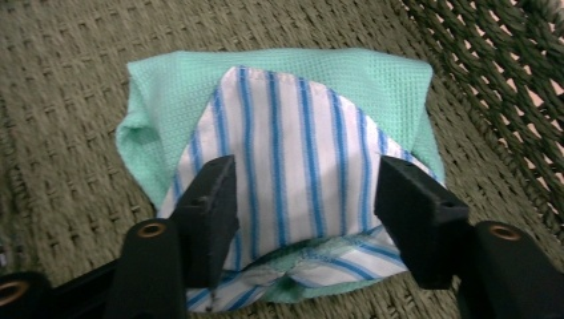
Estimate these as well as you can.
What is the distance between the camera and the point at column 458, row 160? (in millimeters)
168mm from the camera.
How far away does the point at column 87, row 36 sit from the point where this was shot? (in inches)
Estimated at 7.1in.
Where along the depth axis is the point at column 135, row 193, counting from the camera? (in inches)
Depth: 6.1in.
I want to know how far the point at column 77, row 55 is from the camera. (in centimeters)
Somewhere near 17.6cm.
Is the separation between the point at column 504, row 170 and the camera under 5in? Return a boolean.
False
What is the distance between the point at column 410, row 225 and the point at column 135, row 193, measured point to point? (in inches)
5.4in
